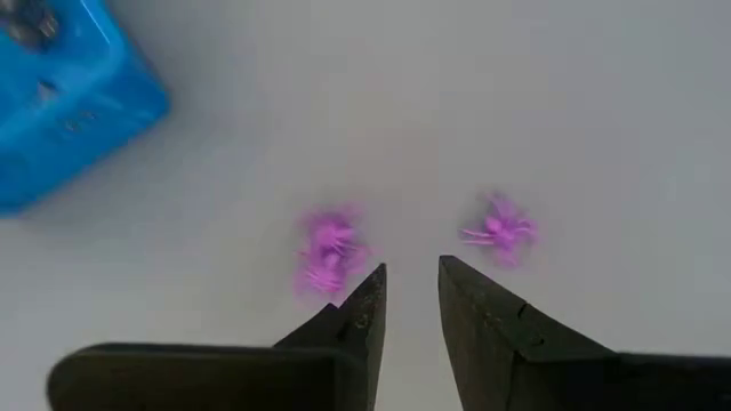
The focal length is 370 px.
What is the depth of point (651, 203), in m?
0.162
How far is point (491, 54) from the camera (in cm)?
16.4
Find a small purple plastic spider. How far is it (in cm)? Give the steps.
Location: (511, 232)
Edges: (490, 247), (516, 207)
Apparent size = √((516 - 490)² + (247 - 207)²) = 48 px
Real size ≈ 2.1 cm
Distance = focal length × real size / apparent size = 370 × 2.1 / 48 = 16.2 cm
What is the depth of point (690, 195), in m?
0.162
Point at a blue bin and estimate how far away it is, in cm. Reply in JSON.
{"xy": [82, 93], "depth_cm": 10.6}
